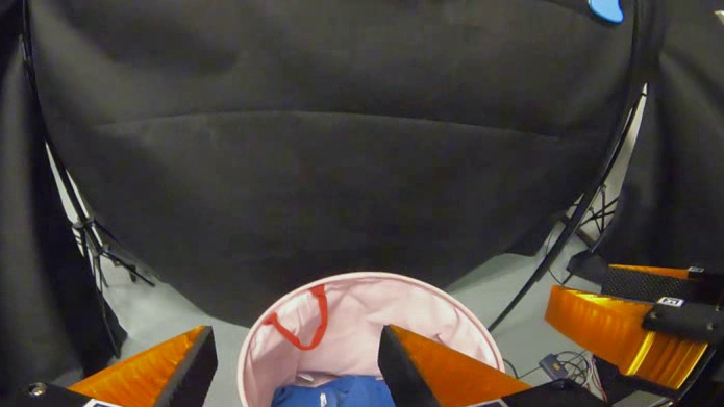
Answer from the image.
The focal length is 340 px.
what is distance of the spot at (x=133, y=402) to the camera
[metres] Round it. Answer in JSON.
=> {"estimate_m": 0.07}
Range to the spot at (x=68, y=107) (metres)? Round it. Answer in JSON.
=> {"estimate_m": 0.40}
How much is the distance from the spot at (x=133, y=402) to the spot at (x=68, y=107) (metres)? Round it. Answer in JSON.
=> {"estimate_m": 0.62}
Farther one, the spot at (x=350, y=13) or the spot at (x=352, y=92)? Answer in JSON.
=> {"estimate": "spot at (x=352, y=92)"}
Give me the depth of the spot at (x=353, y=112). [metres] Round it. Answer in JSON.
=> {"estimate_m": 0.56}
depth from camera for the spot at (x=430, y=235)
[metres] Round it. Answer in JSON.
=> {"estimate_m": 0.78}
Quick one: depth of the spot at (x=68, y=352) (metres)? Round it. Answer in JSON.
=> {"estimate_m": 0.44}
